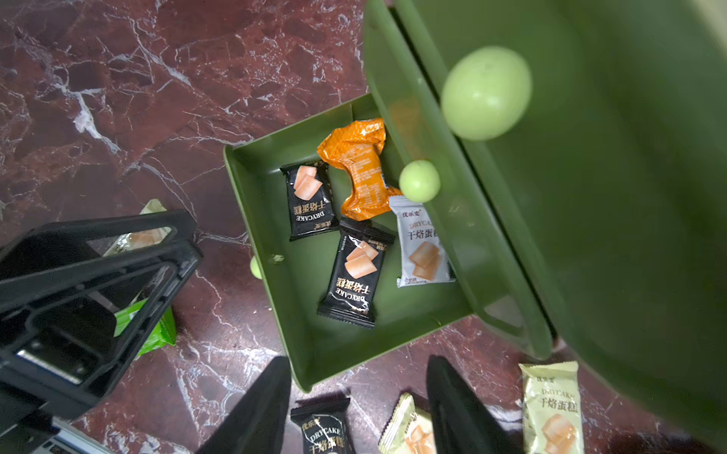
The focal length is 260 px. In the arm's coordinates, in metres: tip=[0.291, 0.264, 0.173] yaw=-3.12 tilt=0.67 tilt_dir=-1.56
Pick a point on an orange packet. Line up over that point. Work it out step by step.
Orange packet: pixel (352, 147)
Where the gripper would land: (357, 316)
Error right in the image: about -0.007 m
Error up in the image: about 0.148 m
Image right, in the arm's axes = (cos(yaw), sin(yaw)) = (cos(-3.12), sin(-3.12)) = (-1.000, -0.022)
Image up, in the arm's axes = (-sin(yaw), cos(yaw)) = (0.022, -1.000)
Move = error right * image right + error up * image up = -0.007 * (-1.000, -0.022) + 0.148 * (0.022, -1.000) = (0.010, -0.148) m
Target = tip + move = (0.291, 0.264) + (0.010, -0.148) = (0.301, 0.116) m
Distance to move = sqrt(0.010^2 + (-0.148)^2) = 0.148 m
Lined up before the move (within 0.02 m)? 0.148 >= 0.02, so no
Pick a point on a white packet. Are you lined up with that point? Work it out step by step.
White packet: pixel (425, 262)
Where the gripper would land: (357, 316)
Error right in the image: about 0.062 m
Error up in the image: about 0.046 m
Image right, in the arm's axes = (cos(yaw), sin(yaw)) = (cos(-3.12), sin(-3.12)) = (-1.000, -0.022)
Image up, in the arm's axes = (-sin(yaw), cos(yaw)) = (0.022, -1.000)
Move = error right * image right + error up * image up = 0.062 * (-1.000, -0.022) + 0.046 * (0.022, -1.000) = (-0.061, -0.047) m
Target = tip + move = (0.291, 0.264) + (-0.061, -0.047) = (0.230, 0.217) m
Distance to move = sqrt((-0.061)^2 + (-0.047)^2) = 0.077 m
Lined up (within 0.02 m)? 0.077 >= 0.02, so no
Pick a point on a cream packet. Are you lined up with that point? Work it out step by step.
Cream packet: pixel (551, 401)
Where the gripper would land: (357, 316)
Error right in the image: about 0.172 m
Error up in the image: about -0.066 m
Image right, in the arm's axes = (cos(yaw), sin(yaw)) = (cos(-3.12), sin(-3.12)) = (-1.000, -0.022)
Image up, in the arm's axes = (-sin(yaw), cos(yaw)) = (0.022, -1.000)
Move = error right * image right + error up * image up = 0.172 * (-1.000, -0.022) + (-0.066) * (0.022, -1.000) = (-0.173, 0.062) m
Target = tip + move = (0.291, 0.264) + (-0.173, 0.062) = (0.118, 0.326) m
Distance to move = sqrt((-0.173)^2 + 0.062^2) = 0.184 m
Lined up (within 0.02 m)? 0.184 >= 0.02, so no
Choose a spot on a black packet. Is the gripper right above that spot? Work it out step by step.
Black packet: pixel (314, 220)
Where the gripper would land: (357, 316)
Error right in the image: about -0.043 m
Error up in the image: about 0.083 m
Image right, in the arm's axes = (cos(yaw), sin(yaw)) = (cos(-3.12), sin(-3.12)) = (-1.000, -0.022)
Image up, in the arm's axes = (-sin(yaw), cos(yaw)) = (0.022, -1.000)
Move = error right * image right + error up * image up = -0.043 * (-1.000, -0.022) + 0.083 * (0.022, -1.000) = (0.045, -0.082) m
Target = tip + move = (0.291, 0.264) + (0.045, -0.082) = (0.336, 0.182) m
Distance to move = sqrt(0.045^2 + (-0.082)^2) = 0.094 m
Lined up (within 0.02 m)? 0.094 >= 0.02, so no
